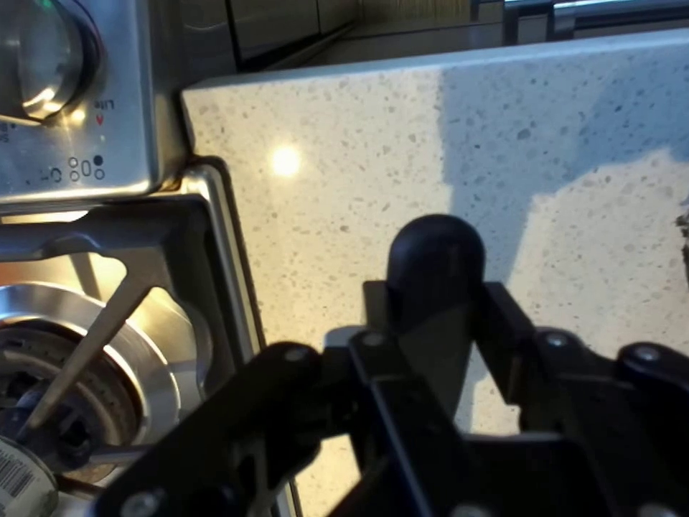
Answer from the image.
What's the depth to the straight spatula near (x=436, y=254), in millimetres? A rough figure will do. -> Approximately 150 mm
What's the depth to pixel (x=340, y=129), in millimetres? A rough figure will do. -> Approximately 222 mm
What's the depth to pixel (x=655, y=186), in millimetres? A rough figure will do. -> Approximately 219 mm
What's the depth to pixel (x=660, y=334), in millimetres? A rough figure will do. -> Approximately 251 mm
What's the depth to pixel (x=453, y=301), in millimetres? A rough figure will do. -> Approximately 157 mm
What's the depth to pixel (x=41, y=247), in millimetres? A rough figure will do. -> Approximately 221 mm
